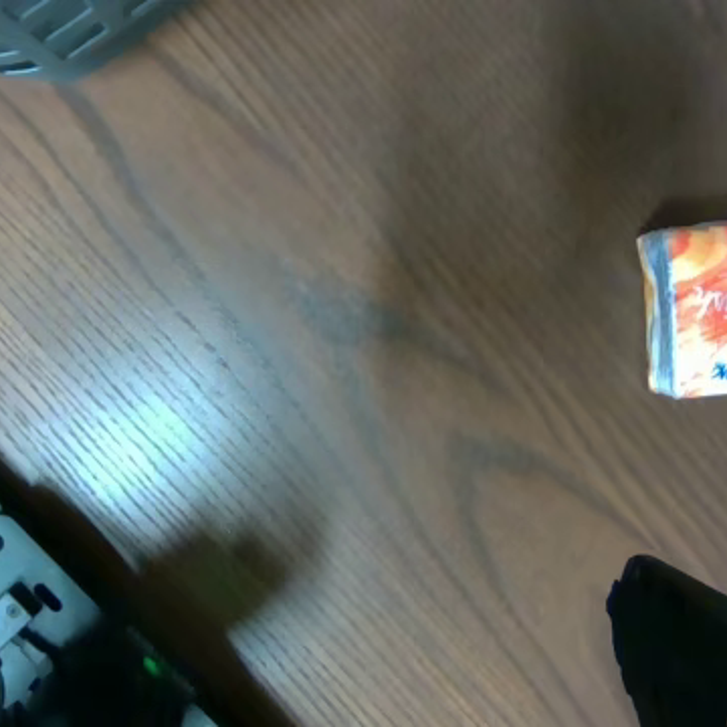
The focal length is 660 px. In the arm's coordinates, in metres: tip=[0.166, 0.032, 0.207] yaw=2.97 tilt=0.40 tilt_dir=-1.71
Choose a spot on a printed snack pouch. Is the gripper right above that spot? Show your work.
Printed snack pouch: pixel (713, 263)
Spot straight below the gripper: (294, 411)
Error right in the picture ≈ 0.173 m
Error up in the picture ≈ 0.069 m
Picture right, in the arm's axes = (cos(yaw), sin(yaw)) = (cos(2.97), sin(2.97)) = (-0.985, 0.171)
Picture up, in the arm's axes = (-sin(yaw), cos(yaw)) = (-0.171, -0.985)
Move = error right · picture right + error up · picture up = 0.173 · (-0.985, 0.171) + 0.069 · (-0.171, -0.985) = (-0.182, -0.038) m
Target = tip + move = (0.166, 0.032) + (-0.182, -0.038) = (-0.016, -0.006) m
Length of the move = √((-0.182)² + (-0.038)²) = 0.186 m
Lined up (within 0.02 m)? 0.186 ≥ 0.02, so no
